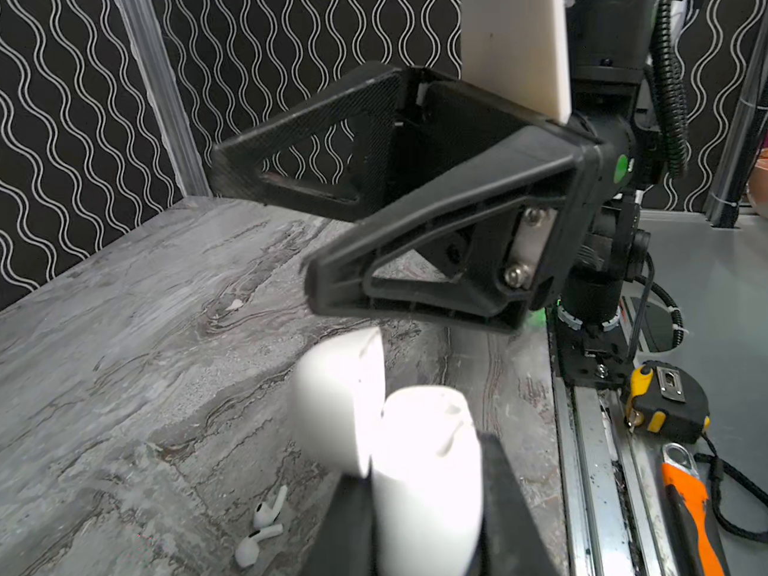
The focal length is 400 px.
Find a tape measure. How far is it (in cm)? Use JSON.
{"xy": [663, 394], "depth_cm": 33.9}
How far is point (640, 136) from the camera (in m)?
0.246
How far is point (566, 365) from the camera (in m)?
0.408
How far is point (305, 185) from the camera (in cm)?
15.5
